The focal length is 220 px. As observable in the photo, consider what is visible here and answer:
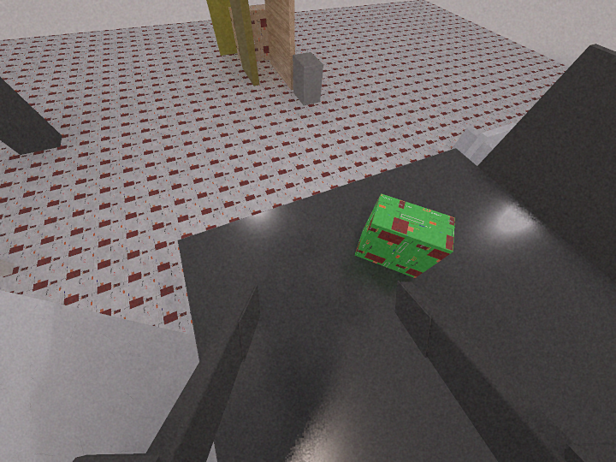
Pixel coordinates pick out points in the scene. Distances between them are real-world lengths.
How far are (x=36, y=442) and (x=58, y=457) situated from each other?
39mm

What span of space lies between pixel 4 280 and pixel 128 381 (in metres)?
1.498

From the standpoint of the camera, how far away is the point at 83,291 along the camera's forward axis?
1.168 meters

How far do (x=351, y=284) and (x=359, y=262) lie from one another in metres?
0.038

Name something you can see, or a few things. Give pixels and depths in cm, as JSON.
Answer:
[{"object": "box", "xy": [405, 236], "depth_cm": 25.1}]

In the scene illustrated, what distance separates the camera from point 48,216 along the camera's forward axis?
4.586ft

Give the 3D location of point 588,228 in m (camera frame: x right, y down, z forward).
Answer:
(0.632, -0.007, 0.486)

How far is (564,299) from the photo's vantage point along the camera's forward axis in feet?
1.026

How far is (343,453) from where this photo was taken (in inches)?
8.65

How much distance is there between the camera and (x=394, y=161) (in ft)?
5.928

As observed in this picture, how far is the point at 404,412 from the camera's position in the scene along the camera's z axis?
239 mm

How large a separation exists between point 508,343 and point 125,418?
0.640 metres

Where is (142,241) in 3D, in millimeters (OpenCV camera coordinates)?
(-1024, 66, 1333)

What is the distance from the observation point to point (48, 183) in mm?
1533

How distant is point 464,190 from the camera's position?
0.415 m

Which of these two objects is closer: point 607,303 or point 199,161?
point 607,303

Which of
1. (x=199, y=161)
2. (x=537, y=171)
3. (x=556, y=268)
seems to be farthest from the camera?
(x=199, y=161)

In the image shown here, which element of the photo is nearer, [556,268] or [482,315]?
[482,315]
